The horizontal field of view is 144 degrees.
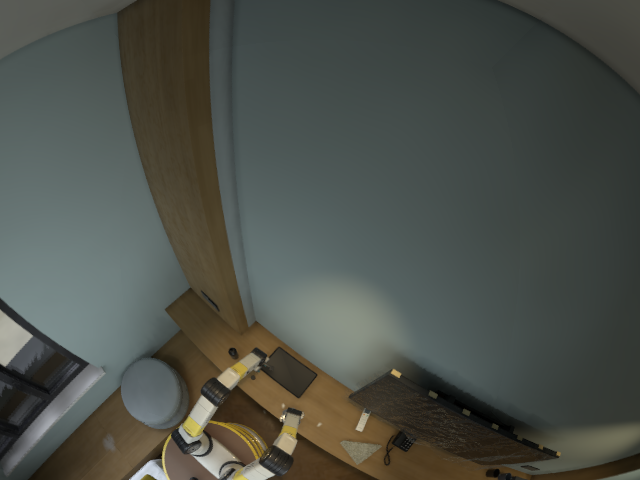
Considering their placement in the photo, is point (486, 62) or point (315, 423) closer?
point (486, 62)

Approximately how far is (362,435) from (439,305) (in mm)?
1228

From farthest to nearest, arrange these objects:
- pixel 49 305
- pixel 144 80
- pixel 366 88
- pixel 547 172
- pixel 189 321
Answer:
pixel 189 321 > pixel 49 305 > pixel 144 80 > pixel 366 88 > pixel 547 172

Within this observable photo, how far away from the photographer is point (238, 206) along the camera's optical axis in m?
0.953

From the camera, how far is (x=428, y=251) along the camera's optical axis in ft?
1.843

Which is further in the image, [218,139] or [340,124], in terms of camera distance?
[218,139]

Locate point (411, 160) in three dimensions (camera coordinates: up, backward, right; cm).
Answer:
(15.7, -46.5, 18.1)

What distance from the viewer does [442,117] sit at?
1.241 ft

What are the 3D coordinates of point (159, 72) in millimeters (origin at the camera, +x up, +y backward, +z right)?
(477, -513, -457)

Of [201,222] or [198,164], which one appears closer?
[198,164]

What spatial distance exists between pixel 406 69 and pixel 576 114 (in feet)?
1.009

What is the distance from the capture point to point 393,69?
1.229 ft

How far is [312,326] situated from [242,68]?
1099mm

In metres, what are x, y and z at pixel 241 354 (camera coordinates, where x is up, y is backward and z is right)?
(-0.768, -1.539, -0.527)

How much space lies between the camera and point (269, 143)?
2.181ft

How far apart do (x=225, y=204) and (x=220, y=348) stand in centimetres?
113.8

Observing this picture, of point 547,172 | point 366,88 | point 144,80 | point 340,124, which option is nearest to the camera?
point 547,172

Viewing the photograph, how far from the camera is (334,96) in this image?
0.476m

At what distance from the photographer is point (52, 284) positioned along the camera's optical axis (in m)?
0.750

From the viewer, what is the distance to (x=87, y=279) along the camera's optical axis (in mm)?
954

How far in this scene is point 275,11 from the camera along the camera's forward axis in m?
0.405

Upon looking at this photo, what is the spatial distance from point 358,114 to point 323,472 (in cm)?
249.4

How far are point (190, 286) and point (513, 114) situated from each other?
2.076 metres
